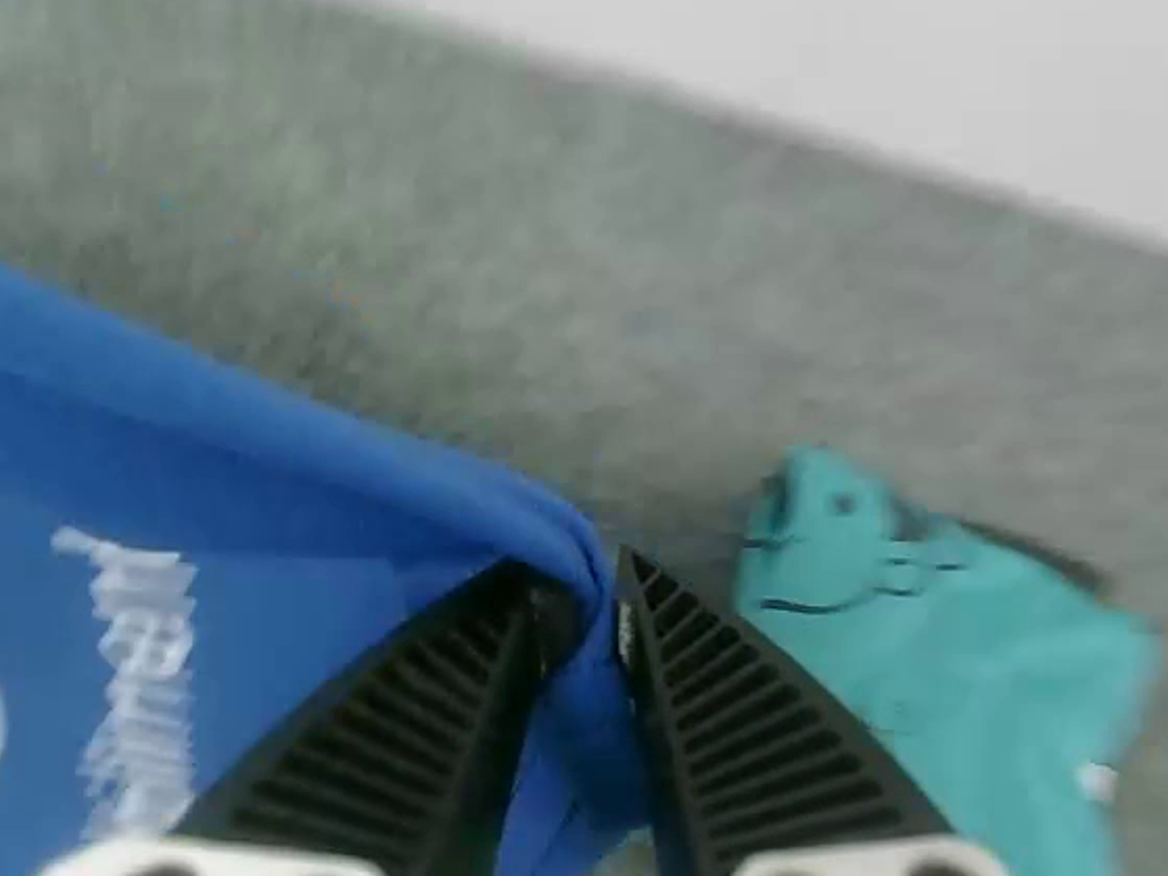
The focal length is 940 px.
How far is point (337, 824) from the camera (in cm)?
8.1
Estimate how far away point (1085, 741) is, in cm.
33.3
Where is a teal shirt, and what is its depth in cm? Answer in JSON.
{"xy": [924, 653], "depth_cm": 33.4}
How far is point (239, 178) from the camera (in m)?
0.390
